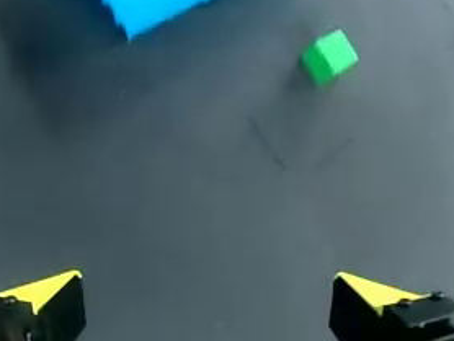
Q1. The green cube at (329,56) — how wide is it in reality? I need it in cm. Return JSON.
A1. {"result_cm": 3.3}

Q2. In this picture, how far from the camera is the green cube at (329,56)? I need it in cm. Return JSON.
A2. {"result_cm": 24.5}

